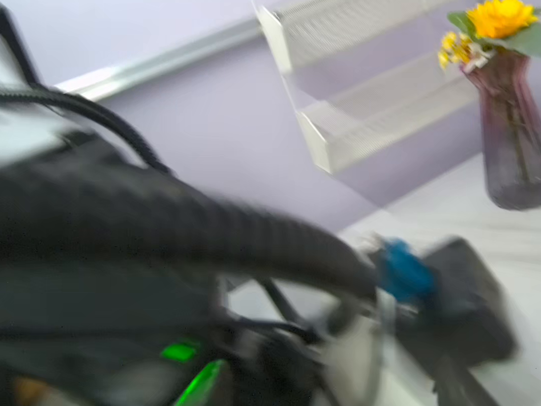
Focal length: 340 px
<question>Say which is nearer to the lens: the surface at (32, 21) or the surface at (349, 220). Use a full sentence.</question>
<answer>Between the surface at (32, 21) and the surface at (349, 220), the one more in the foreground is the surface at (32, 21).</answer>
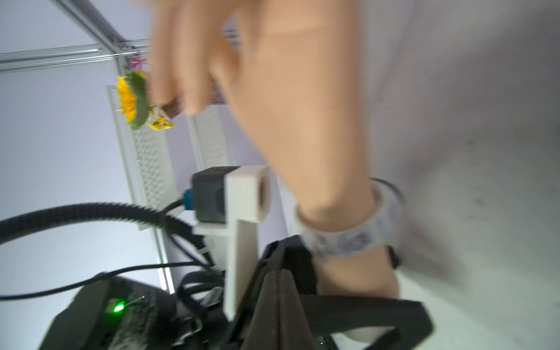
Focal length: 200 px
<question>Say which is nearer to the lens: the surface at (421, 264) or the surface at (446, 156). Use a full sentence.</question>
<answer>Between the surface at (421, 264) and the surface at (446, 156), the one more in the foreground is the surface at (446, 156).</answer>
